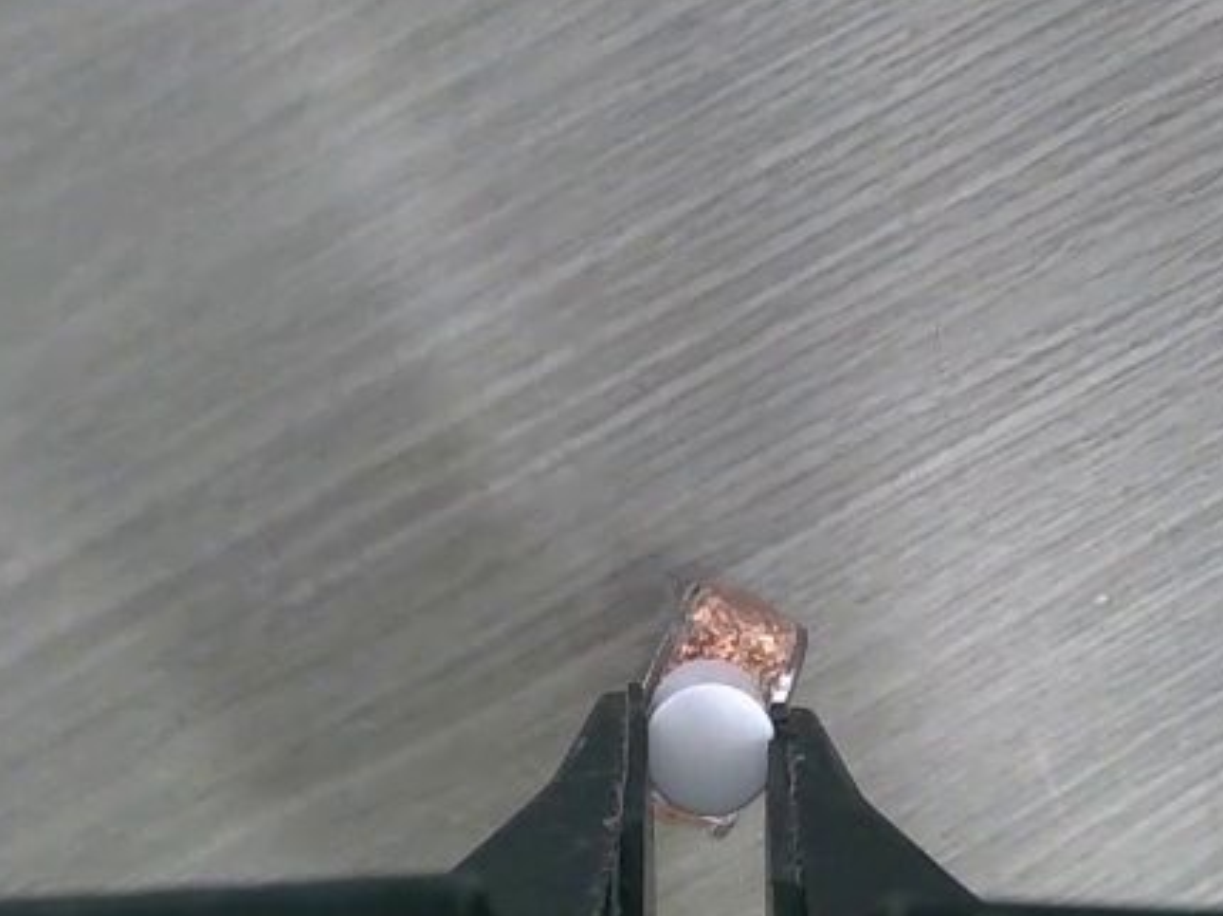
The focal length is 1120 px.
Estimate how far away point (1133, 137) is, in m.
0.191
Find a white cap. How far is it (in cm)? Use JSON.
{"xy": [712, 721], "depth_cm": 12.5}
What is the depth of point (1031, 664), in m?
0.195
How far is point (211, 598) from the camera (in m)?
0.183
